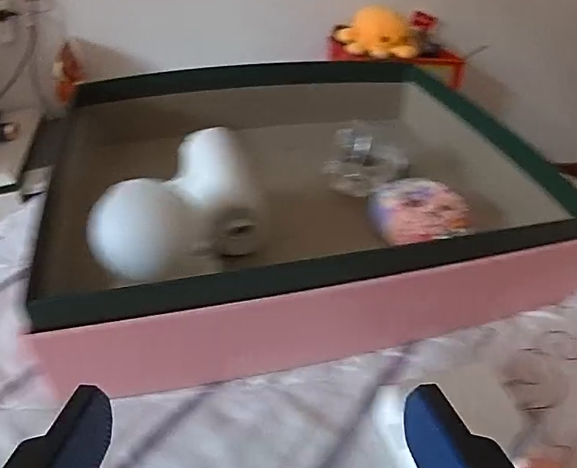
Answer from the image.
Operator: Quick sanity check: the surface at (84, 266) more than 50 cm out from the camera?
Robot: no
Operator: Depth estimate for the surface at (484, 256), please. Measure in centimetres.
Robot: 19.3
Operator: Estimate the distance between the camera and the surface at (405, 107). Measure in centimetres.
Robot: 40.1
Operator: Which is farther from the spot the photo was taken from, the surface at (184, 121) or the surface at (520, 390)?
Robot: surface at (184, 121)
